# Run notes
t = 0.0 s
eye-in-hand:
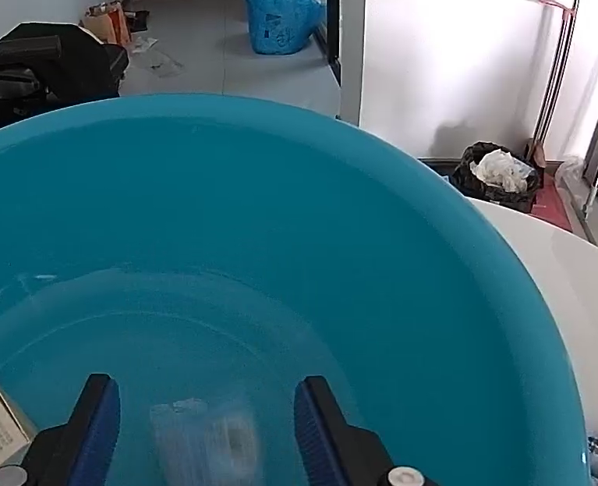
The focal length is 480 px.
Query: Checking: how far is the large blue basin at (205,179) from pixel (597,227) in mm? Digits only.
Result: 1650
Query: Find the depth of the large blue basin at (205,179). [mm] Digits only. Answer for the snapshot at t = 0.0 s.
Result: 239
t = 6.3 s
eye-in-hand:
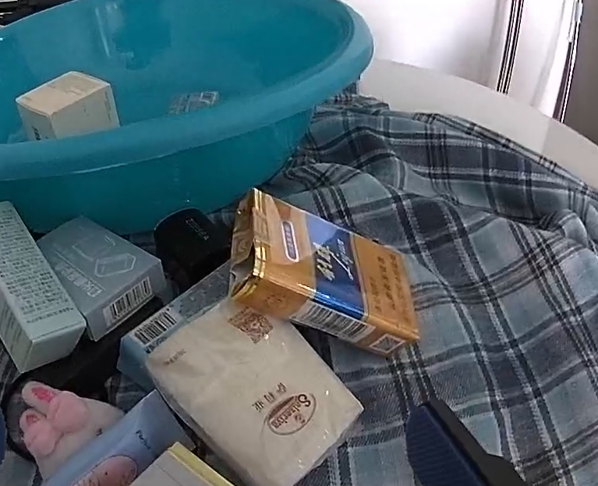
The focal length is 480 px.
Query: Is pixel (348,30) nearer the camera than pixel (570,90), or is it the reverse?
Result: pixel (348,30)
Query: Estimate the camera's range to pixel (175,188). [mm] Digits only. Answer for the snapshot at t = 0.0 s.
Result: 243
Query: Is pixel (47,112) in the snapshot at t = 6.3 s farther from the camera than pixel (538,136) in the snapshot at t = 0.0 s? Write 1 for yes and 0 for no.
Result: 0
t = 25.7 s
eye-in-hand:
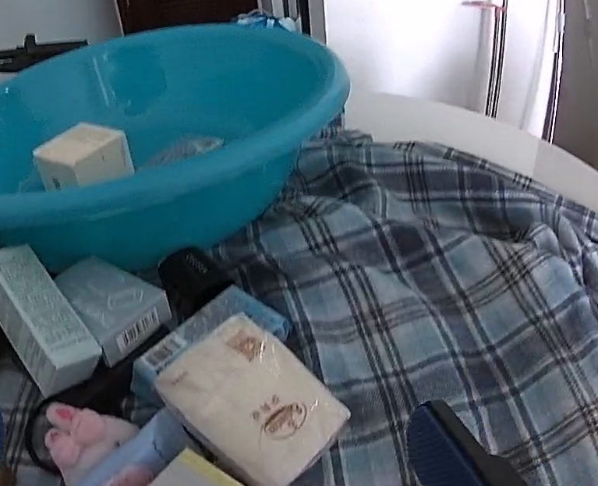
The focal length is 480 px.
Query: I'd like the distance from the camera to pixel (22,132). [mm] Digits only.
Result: 402
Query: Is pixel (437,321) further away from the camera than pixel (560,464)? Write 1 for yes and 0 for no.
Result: 1
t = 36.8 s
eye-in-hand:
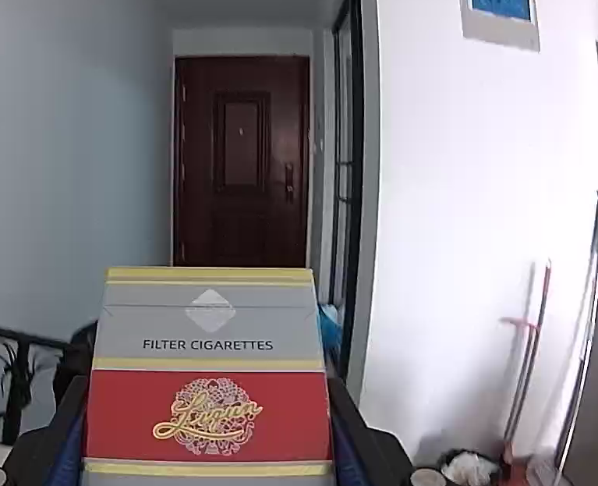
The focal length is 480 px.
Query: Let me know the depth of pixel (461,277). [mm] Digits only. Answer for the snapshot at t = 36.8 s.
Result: 1635
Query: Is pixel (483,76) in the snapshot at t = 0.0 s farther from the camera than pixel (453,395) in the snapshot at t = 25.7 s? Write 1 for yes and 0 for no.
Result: 1
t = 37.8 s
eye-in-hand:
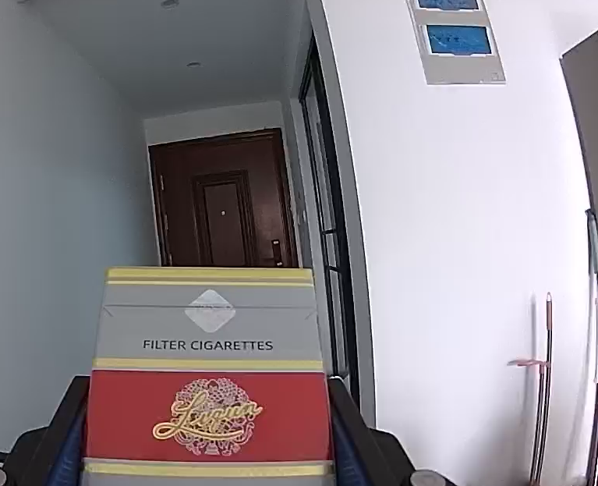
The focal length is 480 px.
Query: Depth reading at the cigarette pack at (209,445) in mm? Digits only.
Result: 92
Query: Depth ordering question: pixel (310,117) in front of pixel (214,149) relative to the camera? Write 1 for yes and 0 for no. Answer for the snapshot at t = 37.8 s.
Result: 1
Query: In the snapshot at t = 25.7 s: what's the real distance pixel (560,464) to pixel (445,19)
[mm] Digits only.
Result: 1660
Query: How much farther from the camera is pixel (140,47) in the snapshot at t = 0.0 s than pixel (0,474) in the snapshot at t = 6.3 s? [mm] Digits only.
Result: 2404
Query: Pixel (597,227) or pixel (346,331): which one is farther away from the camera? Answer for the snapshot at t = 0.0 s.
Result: pixel (597,227)
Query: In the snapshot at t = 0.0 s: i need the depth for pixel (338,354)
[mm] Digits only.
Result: 213
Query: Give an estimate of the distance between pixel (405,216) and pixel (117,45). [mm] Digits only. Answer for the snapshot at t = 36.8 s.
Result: 1972
